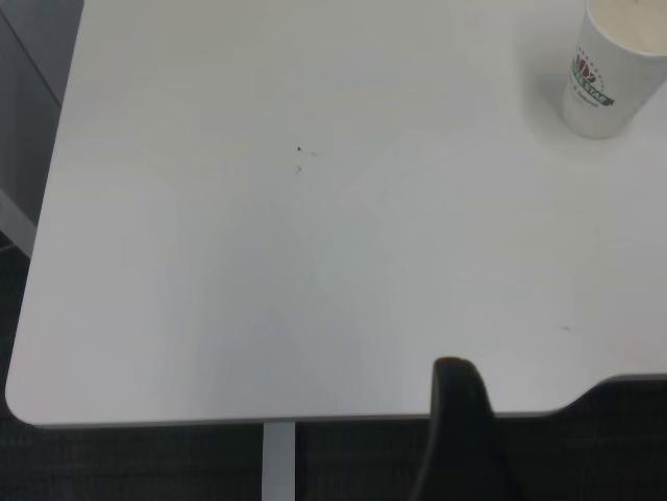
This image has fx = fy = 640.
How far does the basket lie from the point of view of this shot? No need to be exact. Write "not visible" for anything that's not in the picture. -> not visible
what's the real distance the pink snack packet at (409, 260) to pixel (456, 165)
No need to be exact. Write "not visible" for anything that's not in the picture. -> not visible
What is the distance between the camera and pixel (643, 351)? No need to be exact. -> 0.49 metres
depth from camera for pixel (138, 461)
No need to be exact. -> 1.24 metres
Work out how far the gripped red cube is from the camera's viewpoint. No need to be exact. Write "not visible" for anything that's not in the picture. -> not visible
